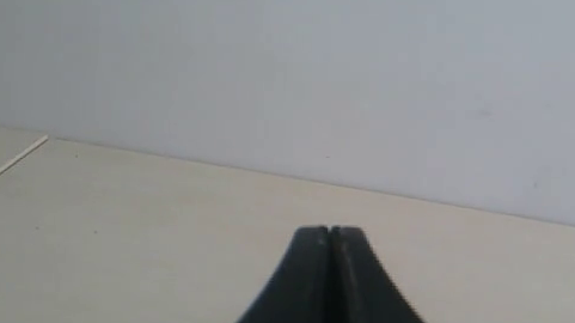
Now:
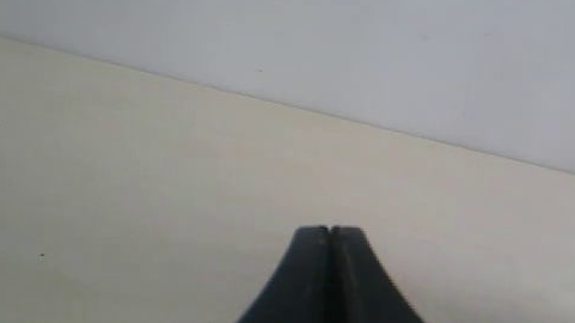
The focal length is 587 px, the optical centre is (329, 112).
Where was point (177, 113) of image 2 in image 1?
[252, 204]
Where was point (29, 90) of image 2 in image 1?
[120, 193]
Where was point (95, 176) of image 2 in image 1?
[180, 275]
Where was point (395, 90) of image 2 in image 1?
[460, 166]
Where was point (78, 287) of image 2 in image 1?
out of view
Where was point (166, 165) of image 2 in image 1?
[245, 259]
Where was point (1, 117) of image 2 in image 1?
[97, 223]
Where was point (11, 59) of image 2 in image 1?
[103, 164]
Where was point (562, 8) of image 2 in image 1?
out of view
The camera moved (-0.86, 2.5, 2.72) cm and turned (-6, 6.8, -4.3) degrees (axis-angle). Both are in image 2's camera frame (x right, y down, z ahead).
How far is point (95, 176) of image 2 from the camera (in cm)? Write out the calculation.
In image 1: (180, 275)
Lens distortion: small
Without the rotation = (180, 275) rotated by (6, -6.8, 4.3) degrees = (98, 201)
Parallax in y = 201 - 176 = 25 px
Pixels from centre = 201 - 112 = 89 px
Depth = (focal length * move down - pixels from centre * move ahead) / parallax = (587 * 2.5 - 89 * 2.72) / 25 = (1467.5 - 242.08) / 25 = 1225.42 / 25 = 49.0 cm
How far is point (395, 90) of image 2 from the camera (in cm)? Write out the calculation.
In image 1: (460, 166)
Lens distortion: small
Without the rotation = (460, 166) rotated by (6, -6.8, 4.3) degrees = (386, 111)
Parallax in y = 111 - 90 = 21 px
Pixels from centre = 111 - 112 = -1 px
Depth = (focal length * move down - pixels from centre * move ahead) / parallax = (587 * 2.5 - (-1) * 2.72) / 21 = (1467.5 - (-2.72)) / 21 = 1470.22 / 21 = 70.0 cm
